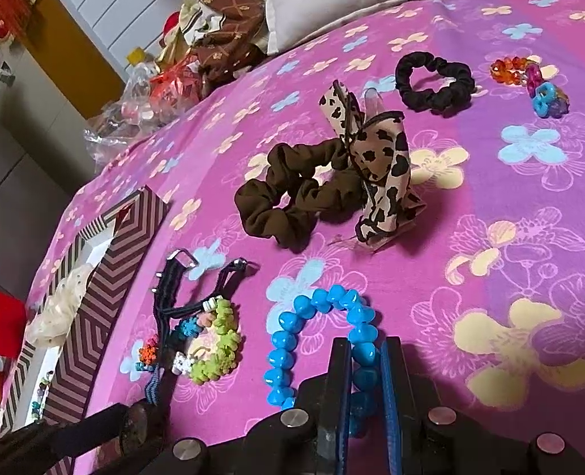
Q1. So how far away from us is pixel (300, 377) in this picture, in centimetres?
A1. Approximately 14.1 centimetres

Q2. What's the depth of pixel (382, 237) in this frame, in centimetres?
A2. Approximately 14.7 centimetres

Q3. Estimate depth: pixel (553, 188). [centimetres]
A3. Approximately 12.2 centimetres

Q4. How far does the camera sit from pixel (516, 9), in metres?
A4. Approximately 0.262 metres

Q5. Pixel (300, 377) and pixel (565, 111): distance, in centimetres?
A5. Approximately 19.9 centimetres

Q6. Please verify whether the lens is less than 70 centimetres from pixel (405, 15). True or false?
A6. True

